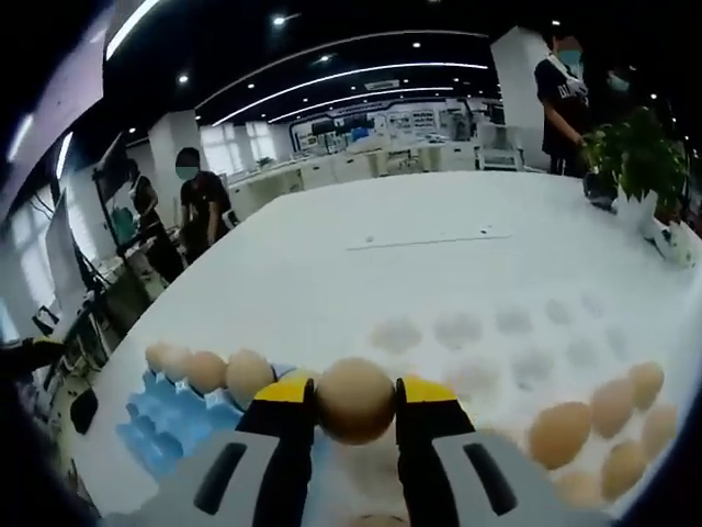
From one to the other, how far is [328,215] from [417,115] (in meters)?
6.247

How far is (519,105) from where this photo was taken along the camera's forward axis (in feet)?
6.636

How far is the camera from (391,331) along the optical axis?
19.0cm

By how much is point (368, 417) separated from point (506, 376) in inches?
4.25

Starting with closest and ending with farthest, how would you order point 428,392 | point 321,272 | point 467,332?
point 428,392
point 467,332
point 321,272

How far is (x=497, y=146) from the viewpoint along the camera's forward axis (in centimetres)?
205.3

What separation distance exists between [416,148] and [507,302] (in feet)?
8.495

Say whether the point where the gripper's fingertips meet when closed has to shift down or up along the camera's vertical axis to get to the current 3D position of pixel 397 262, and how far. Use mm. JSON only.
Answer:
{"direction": "up", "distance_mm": 68}

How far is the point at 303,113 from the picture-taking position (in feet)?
17.487

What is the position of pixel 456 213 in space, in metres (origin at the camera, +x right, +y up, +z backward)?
(0.213, 0.122, -0.440)

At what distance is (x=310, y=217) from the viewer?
591 millimetres

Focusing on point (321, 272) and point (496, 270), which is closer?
point (496, 270)

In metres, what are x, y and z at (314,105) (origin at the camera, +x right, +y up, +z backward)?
(-1.127, 4.594, -5.132)

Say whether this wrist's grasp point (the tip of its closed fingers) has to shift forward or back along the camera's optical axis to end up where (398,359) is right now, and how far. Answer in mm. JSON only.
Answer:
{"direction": "forward", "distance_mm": 35}

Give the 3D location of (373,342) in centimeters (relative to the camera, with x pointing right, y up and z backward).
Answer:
(1.5, -5.7, -18.3)

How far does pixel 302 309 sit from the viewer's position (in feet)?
0.917

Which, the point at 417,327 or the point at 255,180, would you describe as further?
the point at 255,180

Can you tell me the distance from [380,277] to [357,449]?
22.2 cm

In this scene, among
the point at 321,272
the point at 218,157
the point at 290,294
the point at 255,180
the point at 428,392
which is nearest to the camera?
the point at 428,392

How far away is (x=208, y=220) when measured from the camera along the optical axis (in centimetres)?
157.1

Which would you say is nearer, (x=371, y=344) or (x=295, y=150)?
(x=371, y=344)

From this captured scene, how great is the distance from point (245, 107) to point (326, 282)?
5907 millimetres

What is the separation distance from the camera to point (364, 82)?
14.968ft

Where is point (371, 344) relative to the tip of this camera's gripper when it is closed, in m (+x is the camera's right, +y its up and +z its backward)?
(0.002, -0.003, -0.054)

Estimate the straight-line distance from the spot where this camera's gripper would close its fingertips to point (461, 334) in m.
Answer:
0.086

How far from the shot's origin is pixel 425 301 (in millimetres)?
248

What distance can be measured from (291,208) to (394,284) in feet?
1.896
